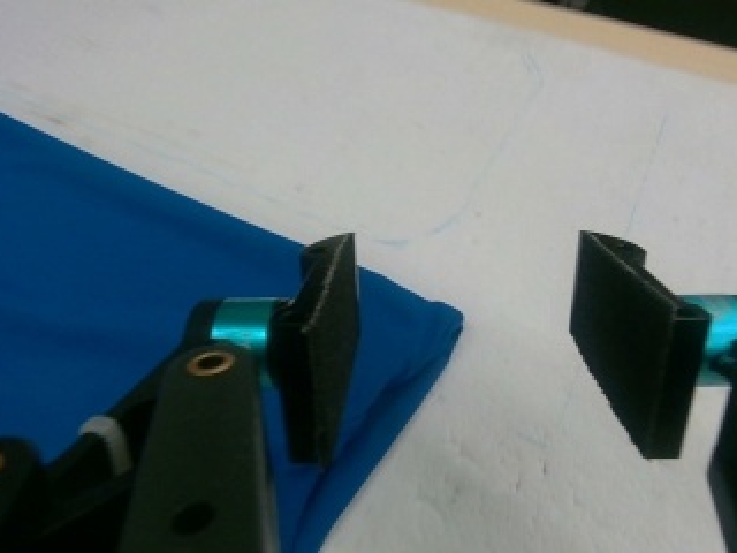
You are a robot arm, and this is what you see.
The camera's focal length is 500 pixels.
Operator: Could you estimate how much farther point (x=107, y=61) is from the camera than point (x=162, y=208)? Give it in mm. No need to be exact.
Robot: 88 millimetres
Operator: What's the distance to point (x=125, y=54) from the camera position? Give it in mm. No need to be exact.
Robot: 332 millimetres
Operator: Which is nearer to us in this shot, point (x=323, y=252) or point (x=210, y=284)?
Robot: point (x=323, y=252)
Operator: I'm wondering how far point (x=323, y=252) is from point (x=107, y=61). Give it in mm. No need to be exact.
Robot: 302 millimetres
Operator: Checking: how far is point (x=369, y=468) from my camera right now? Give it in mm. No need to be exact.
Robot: 161 millimetres
